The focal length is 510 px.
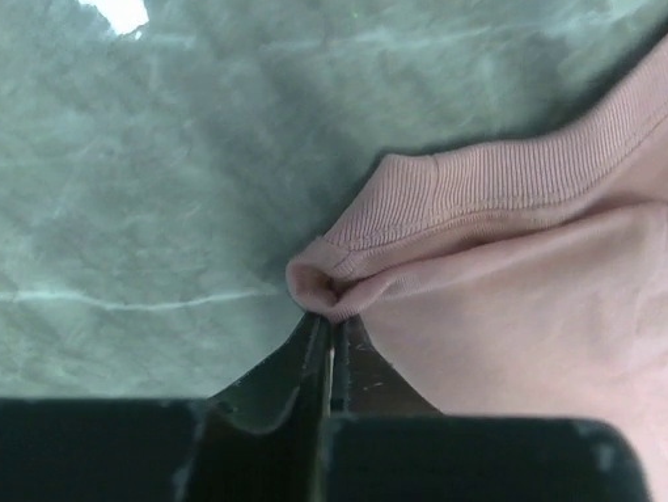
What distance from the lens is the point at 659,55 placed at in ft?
0.386

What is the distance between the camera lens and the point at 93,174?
0.392 ft

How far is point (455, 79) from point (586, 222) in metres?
0.056

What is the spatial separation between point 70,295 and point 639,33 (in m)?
0.156

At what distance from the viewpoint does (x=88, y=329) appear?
0.144 m

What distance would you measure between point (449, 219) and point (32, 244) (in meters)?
0.104

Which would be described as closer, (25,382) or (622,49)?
(622,49)

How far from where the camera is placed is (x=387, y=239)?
0.435 ft

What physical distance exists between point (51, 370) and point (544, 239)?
0.145 metres

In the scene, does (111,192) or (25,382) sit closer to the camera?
(111,192)

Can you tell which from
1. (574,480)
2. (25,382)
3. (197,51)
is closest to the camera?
(574,480)

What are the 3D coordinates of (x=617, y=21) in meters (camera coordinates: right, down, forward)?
(0.066, -0.053, 0.115)

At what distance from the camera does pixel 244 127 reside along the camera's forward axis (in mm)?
118

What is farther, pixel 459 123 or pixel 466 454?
pixel 459 123

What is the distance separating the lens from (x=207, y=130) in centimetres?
11.7

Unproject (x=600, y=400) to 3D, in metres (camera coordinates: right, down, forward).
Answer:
(0.098, 0.055, 0.182)

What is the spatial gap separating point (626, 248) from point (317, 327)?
0.092 m

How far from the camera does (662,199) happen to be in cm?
14.0

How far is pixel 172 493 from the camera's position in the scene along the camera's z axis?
33 millimetres

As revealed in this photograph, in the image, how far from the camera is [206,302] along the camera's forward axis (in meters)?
0.144

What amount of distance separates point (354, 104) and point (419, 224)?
0.114ft

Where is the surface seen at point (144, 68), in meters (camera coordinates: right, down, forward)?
(-0.039, -0.038, 0.108)

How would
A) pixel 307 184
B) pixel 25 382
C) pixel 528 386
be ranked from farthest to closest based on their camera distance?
1. pixel 528 386
2. pixel 25 382
3. pixel 307 184
